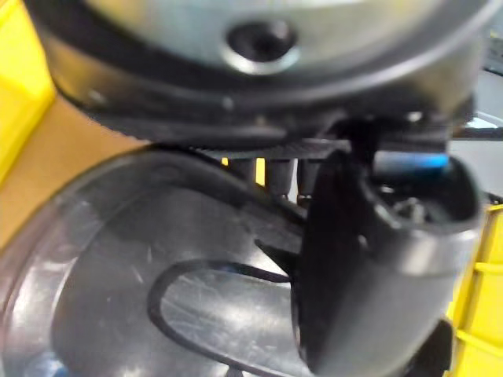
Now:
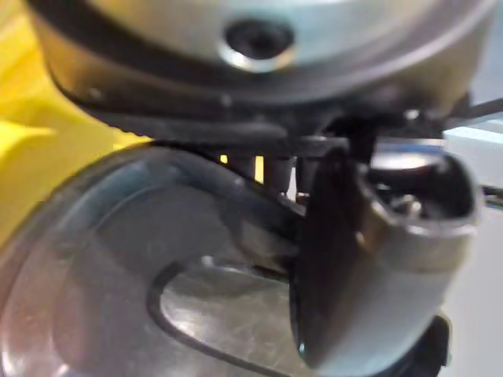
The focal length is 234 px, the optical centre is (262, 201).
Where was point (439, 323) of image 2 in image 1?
on the gripper
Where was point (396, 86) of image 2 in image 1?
moved
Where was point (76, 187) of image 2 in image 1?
on the gripper
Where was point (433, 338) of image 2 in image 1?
on the gripper
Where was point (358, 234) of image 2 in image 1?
on the gripper
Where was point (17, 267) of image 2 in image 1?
on the gripper
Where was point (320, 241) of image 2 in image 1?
on the gripper
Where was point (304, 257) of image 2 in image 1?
on the gripper
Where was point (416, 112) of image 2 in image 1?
on the gripper
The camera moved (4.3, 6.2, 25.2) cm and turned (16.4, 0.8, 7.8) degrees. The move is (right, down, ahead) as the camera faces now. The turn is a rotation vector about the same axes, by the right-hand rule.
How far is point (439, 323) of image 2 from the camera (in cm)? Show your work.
Match in image 1: it moves with the camera, so can't triangulate
Depth by eye ≈ 8.6 cm
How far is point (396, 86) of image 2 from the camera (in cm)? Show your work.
Match in image 1: it moved, so can't triangulate
Depth by eye ≈ 4.4 cm
